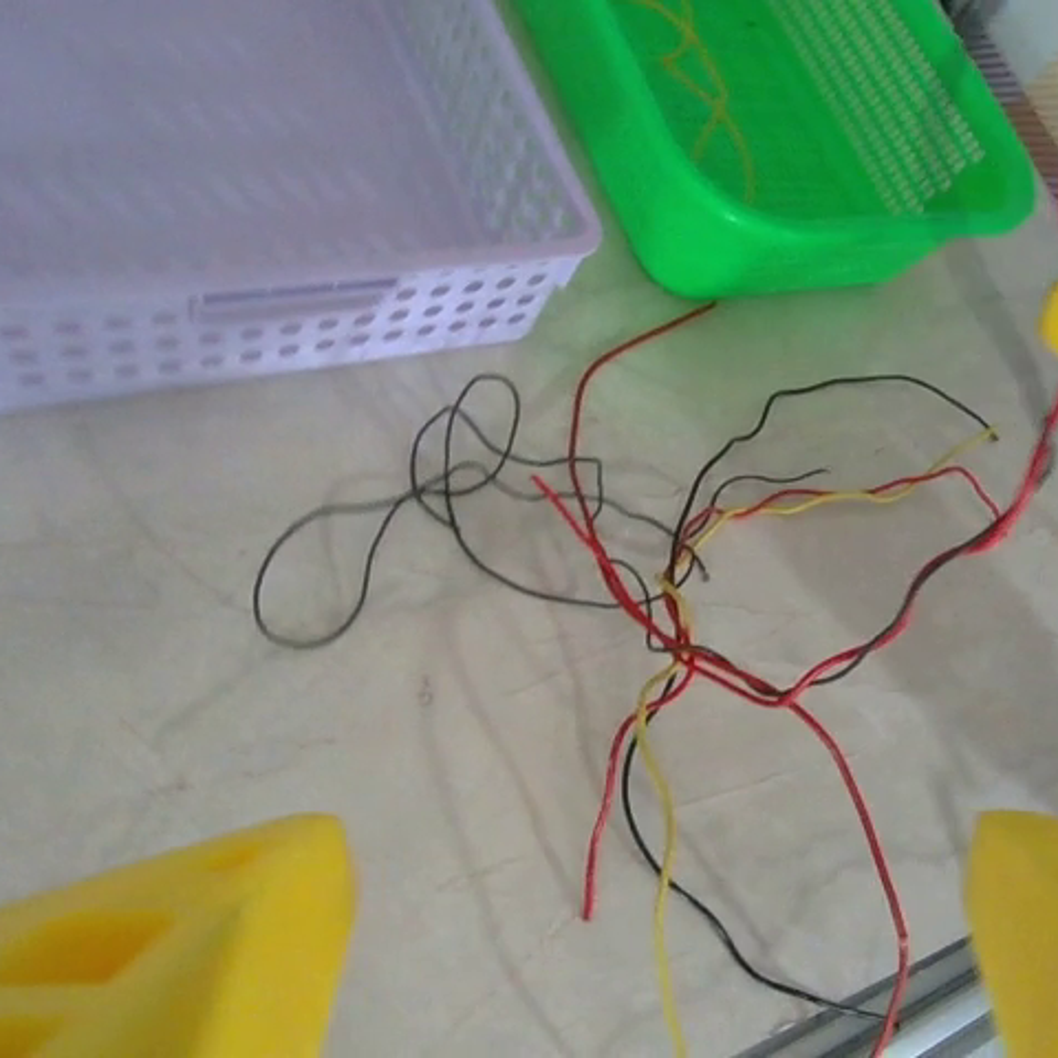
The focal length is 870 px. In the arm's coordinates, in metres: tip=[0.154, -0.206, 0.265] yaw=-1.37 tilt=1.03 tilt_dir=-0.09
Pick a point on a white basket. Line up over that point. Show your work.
White basket: at (214, 188)
Where the gripper would land: (345, 963)
Error right in the picture ≈ -0.110 m
Error up in the picture ≈ 0.317 m
Picture right, in the arm's axes = (cos(yaw), sin(yaw)) = (cos(-1.37), sin(-1.37)) = (0.199, -0.980)
Picture up, in the arm's axes = (-sin(yaw), cos(yaw)) = (0.980, 0.199)
Move = error right × picture right + error up × picture up = -0.110 × (0.199, -0.980) + 0.317 × (0.980, 0.199) = (0.289, 0.171) m
Goal = tip + move = (0.154, -0.206) + (0.289, 0.171) = (0.443, -0.035) m
Length of the move = √(0.289² + 0.171²) = 0.336 m
Lined up before the move (within 0.02 m)? 0.336 ≥ 0.02, so no
